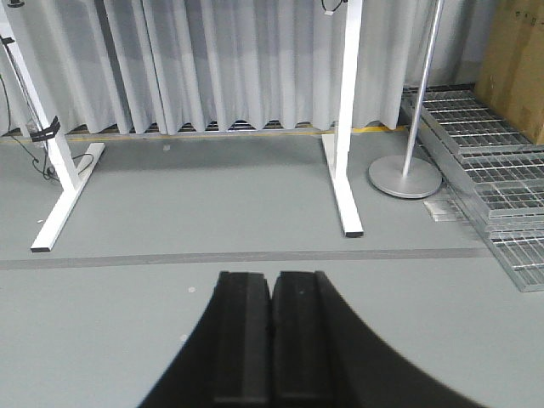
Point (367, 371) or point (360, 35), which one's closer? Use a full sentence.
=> Checking point (360, 35) against point (367, 371), the one with less depth is point (367, 371).
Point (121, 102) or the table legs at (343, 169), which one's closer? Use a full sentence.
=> Checking the table legs at (343, 169) against point (121, 102), the one with less depth is the table legs at (343, 169).
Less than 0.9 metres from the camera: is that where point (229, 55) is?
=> No.
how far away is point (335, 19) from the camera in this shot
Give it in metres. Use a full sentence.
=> Point (335, 19) sits 1.72 metres from the camera.
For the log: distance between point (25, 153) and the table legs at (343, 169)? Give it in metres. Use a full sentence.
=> The Euclidean distance from point (25, 153) to the table legs at (343, 169) measures 1.43 metres.
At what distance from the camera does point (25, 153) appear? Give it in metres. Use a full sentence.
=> The distance from the camera to point (25, 153) is 1.93 metres.
